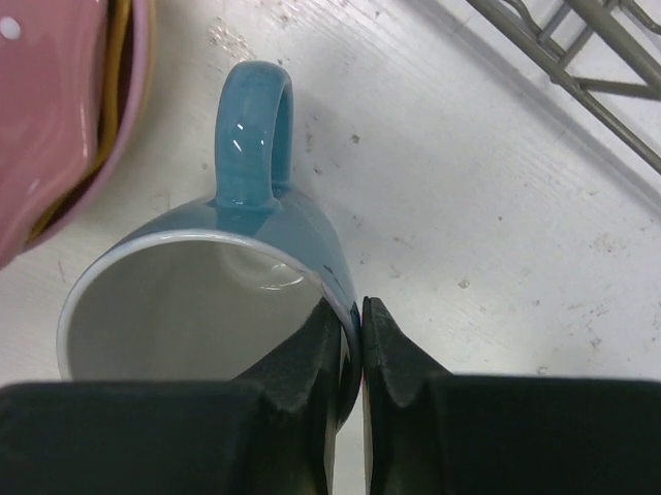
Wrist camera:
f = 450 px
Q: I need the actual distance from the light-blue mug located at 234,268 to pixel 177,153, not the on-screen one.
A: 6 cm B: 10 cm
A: A
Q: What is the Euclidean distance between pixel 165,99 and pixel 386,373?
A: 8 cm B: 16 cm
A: B
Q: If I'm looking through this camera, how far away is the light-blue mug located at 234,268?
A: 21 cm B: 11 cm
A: A
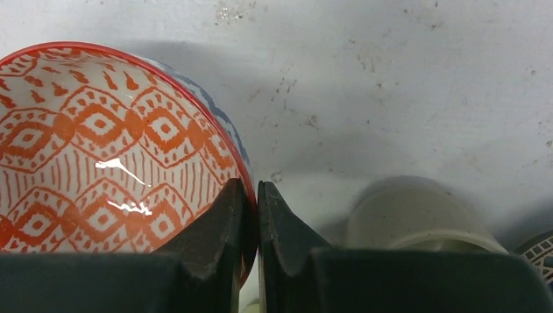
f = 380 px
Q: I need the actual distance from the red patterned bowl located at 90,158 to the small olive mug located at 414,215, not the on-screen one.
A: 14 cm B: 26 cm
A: A
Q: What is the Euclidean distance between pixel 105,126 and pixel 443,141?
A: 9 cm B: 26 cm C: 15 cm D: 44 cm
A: C
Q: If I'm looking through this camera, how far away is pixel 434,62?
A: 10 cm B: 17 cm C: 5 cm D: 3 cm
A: B
